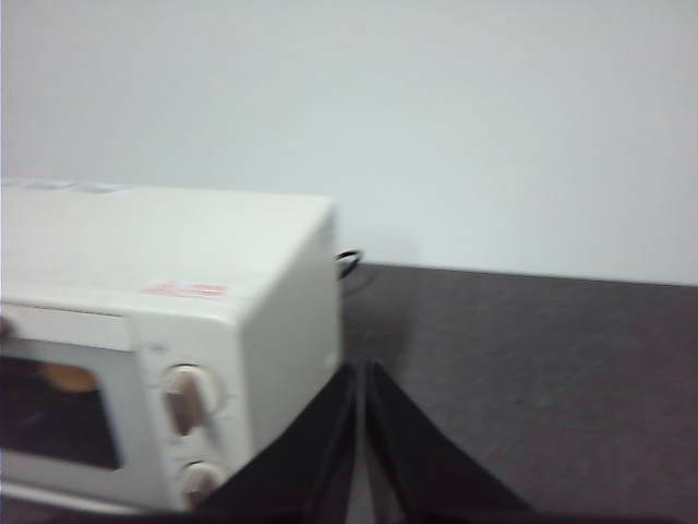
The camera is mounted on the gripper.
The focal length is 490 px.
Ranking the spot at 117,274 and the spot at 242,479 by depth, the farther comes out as the spot at 117,274.
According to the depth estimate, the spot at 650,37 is 59.4 centimetres from the camera.
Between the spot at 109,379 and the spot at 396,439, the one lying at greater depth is the spot at 109,379.
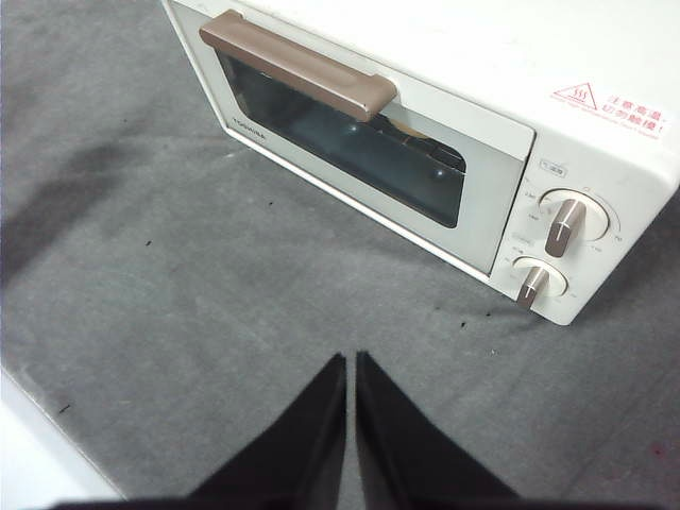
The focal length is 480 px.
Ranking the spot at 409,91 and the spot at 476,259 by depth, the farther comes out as the spot at 476,259.
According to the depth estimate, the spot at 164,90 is 56.5 centimetres from the camera.
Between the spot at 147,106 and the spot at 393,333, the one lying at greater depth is the spot at 147,106.
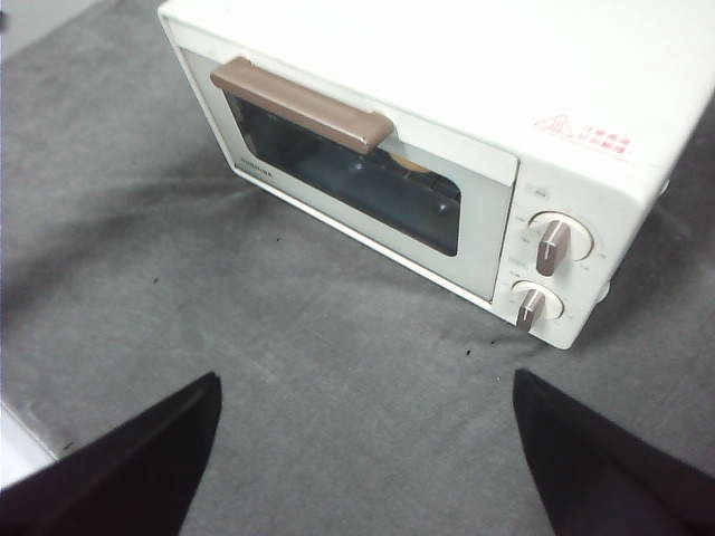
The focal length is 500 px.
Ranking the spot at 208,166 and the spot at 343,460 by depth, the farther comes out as the spot at 208,166.
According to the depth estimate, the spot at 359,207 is 43.1 centimetres from the camera.
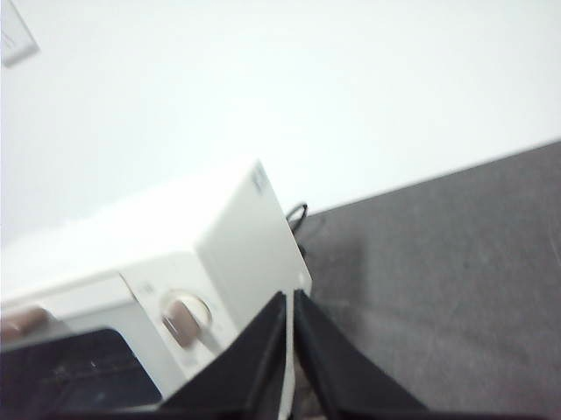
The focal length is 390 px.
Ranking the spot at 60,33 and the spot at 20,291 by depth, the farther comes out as the spot at 60,33.
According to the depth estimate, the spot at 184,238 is 28.2 centimetres from the camera.
